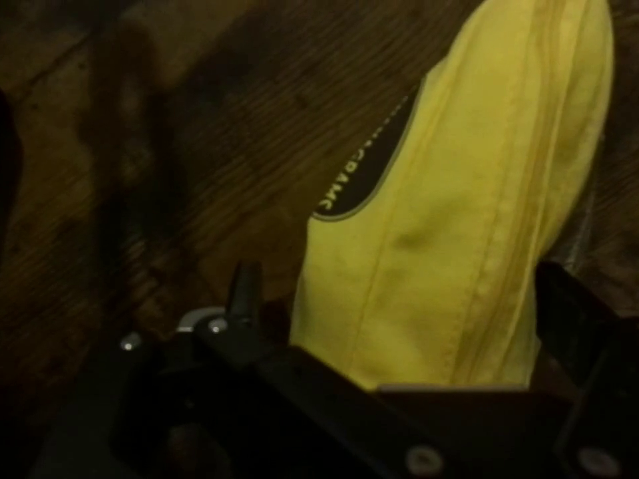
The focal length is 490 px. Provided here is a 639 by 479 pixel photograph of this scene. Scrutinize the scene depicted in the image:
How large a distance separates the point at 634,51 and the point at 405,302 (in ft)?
0.37

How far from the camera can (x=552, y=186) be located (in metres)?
0.14

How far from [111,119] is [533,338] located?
0.16 metres

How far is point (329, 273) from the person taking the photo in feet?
0.50

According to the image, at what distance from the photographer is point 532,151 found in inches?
5.36

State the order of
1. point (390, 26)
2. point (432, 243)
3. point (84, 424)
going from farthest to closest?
point (390, 26)
point (432, 243)
point (84, 424)

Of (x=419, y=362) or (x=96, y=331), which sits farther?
(x=96, y=331)

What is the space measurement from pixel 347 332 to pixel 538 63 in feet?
0.31

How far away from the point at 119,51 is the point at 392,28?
9.3 cm

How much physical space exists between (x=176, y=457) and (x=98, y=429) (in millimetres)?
135

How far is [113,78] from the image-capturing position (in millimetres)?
169

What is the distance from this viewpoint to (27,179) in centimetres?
17.6

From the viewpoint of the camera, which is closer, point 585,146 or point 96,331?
point 585,146

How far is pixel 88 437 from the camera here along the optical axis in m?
0.08

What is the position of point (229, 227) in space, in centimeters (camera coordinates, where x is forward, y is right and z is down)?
(18.0, -3.3, -0.5)

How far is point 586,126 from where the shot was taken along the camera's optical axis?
0.14 meters

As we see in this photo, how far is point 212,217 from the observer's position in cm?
18.0

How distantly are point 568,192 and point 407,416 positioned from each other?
0.320 ft

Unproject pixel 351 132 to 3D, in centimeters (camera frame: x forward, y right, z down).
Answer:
(17.2, 1.1, -3.8)

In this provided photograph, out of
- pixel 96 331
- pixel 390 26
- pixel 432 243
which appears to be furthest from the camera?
pixel 96 331

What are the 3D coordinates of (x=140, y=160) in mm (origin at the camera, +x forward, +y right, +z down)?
(175, -65, -29)

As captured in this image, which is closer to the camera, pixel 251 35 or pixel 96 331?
pixel 251 35

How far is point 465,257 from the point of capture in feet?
0.46
